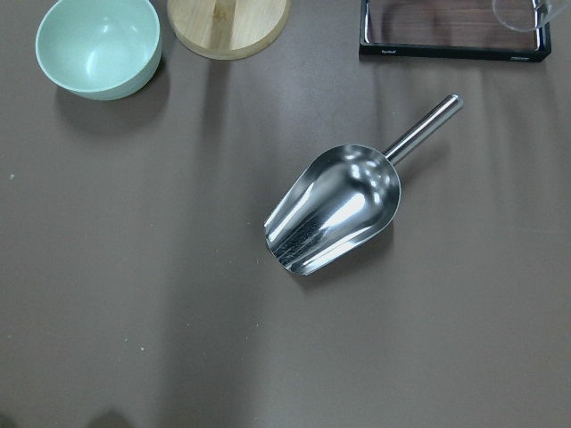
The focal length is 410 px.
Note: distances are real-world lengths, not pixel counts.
Compute the norm of the vector from the point at 403,412 to the point at 209,252.
Answer:
24.7 centimeters
Distance of the point at 261,229 from the lens?
Answer:
43.9 centimeters
If you measured straight from the point at 552,384 to the point at 36,234 with a ruler, what would you get?
Answer:
54.8 centimeters
What's the spatial distance between the point at 394,394 and the point at 261,229?
Answer:
20.8 centimeters
Estimate the camera's range to the point at 209,252.
Answer:
43.6 centimeters
Are the camera and the point at 552,384 less than 20 centimeters apart?
Answer:
nope
Please tell me the depth of the point at 36,234 as seen from the camera.
Answer:
44.8 centimeters
